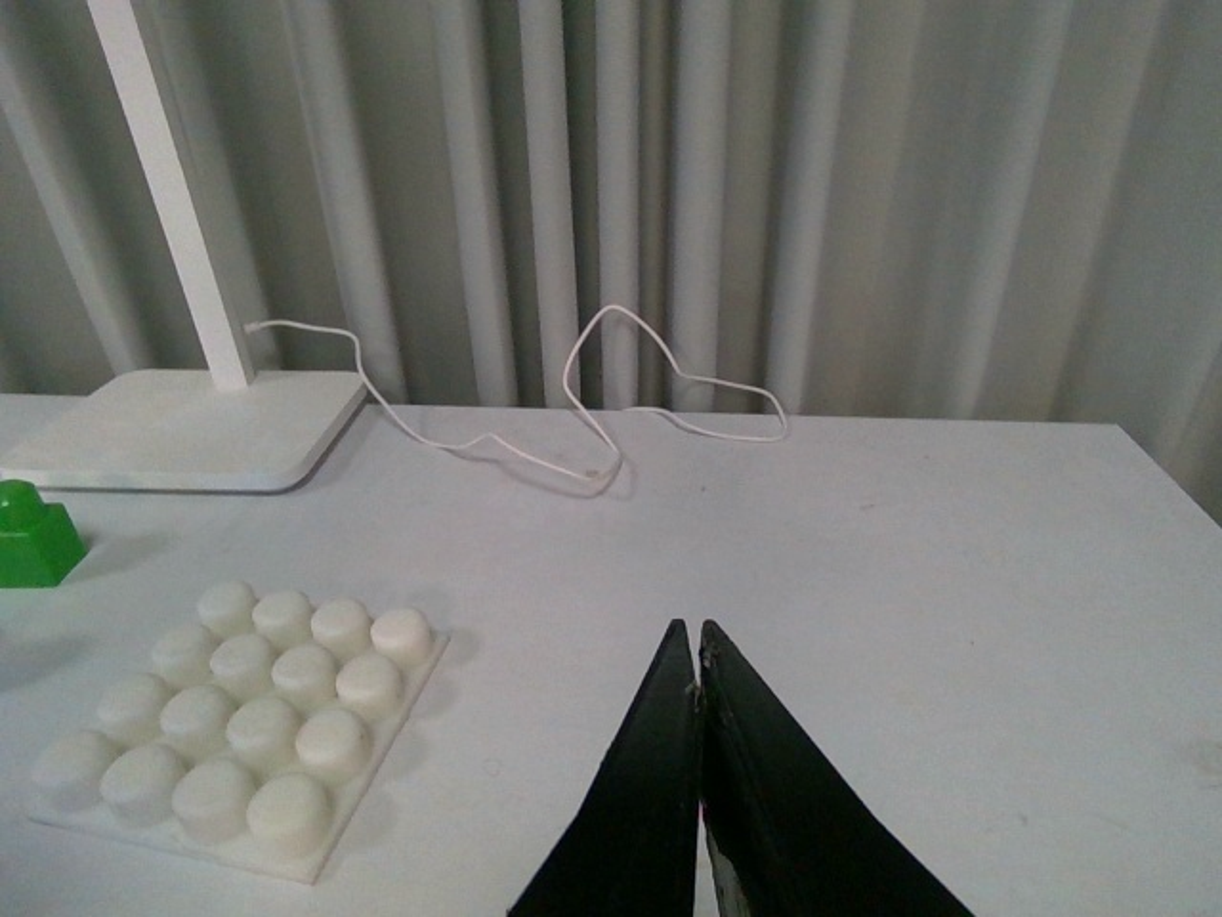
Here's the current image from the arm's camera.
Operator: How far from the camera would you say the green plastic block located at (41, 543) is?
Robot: roughly 41.3 centimetres
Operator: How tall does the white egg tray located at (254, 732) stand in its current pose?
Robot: roughly 2.4 centimetres
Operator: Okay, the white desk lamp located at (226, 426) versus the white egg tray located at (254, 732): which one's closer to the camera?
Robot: the white egg tray
